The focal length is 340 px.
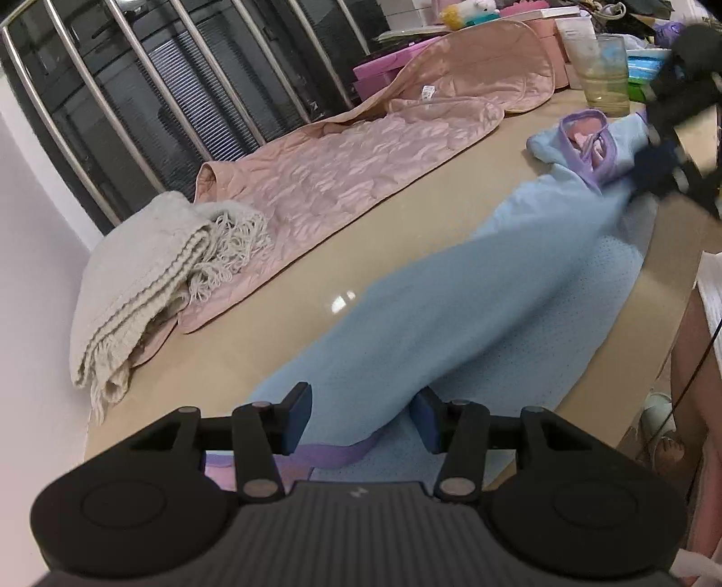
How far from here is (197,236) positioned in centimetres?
36.3

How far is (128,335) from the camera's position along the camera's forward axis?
33.9 cm

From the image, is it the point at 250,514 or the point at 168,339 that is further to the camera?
the point at 168,339

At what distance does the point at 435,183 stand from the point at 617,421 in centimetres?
29.5

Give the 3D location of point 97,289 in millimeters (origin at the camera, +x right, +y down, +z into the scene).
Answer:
(-371, -25, 369)

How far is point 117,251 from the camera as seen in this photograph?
0.409 metres

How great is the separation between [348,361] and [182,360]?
23.3cm

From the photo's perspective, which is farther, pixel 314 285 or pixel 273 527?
pixel 314 285

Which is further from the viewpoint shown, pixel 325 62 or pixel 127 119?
pixel 325 62

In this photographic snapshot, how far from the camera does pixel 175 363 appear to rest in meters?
0.323

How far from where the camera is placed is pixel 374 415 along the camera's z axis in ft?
0.485

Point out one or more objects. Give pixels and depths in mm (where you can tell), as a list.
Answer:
- light blue garment (451, 307)
- folded cream fringed throw (149, 280): 349 mm
- beige table (271, 334): 279 mm
- pink quilted blanket (361, 167): 456 mm
- glass (605, 77)

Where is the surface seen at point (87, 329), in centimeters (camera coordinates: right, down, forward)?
(-35.4, 2.9, 33.0)

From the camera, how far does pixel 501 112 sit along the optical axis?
1.225 feet

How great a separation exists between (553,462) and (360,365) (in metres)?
0.123

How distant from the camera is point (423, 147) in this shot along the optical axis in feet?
1.345

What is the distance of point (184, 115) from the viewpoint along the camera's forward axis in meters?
0.616

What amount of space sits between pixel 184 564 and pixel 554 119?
1.661 ft
